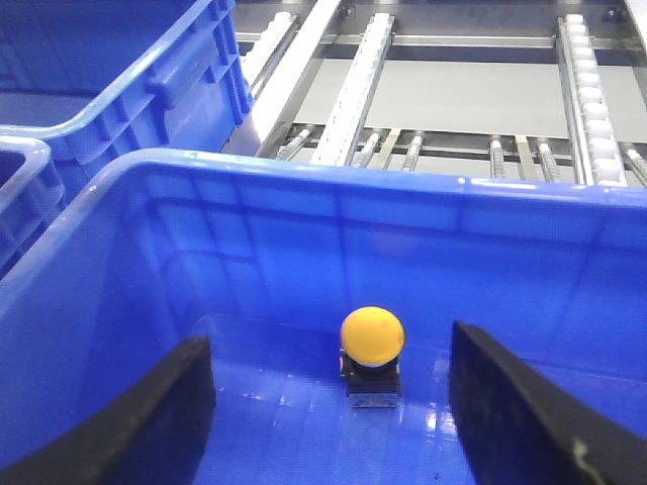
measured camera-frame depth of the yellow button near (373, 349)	11 in
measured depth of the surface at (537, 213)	10 in
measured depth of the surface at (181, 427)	4 in
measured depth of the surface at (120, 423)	3 in
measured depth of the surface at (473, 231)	11 in
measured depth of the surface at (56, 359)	10 in
